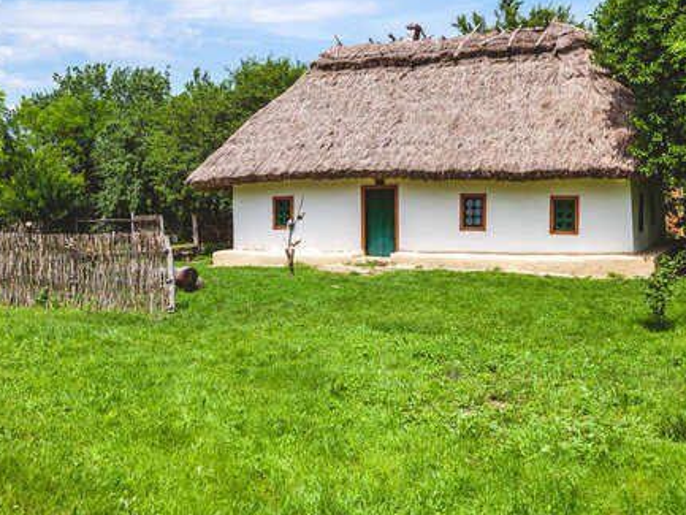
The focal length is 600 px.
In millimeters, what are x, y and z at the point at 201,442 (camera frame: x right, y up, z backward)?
(-974, -1279, -4155)

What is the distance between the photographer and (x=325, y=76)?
61.9ft

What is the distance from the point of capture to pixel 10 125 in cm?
3436

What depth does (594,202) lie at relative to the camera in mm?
13774

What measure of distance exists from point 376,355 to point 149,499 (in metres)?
3.60

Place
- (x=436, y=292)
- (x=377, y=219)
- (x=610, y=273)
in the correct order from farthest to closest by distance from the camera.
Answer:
(x=377, y=219) → (x=610, y=273) → (x=436, y=292)

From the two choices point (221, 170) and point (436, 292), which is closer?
point (436, 292)

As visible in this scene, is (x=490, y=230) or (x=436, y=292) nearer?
(x=436, y=292)

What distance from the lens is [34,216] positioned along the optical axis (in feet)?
49.9

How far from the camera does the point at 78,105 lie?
3658 cm

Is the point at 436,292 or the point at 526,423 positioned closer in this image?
the point at 526,423

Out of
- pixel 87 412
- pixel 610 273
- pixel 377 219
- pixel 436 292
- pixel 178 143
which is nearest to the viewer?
pixel 87 412

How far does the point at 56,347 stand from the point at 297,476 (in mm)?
4071

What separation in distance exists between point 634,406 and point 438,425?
176cm

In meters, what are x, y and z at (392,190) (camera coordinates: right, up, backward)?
(1.28, 1.74, -15.68)

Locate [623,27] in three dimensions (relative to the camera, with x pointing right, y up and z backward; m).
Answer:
(5.75, 4.71, -12.33)

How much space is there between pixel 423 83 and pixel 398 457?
1460cm

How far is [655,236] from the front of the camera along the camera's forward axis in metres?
16.8

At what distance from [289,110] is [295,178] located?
3332 mm

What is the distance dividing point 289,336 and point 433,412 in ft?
9.95

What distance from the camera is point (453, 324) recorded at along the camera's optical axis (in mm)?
8253

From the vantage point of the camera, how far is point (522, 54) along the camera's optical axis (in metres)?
16.5

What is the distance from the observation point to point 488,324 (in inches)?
324
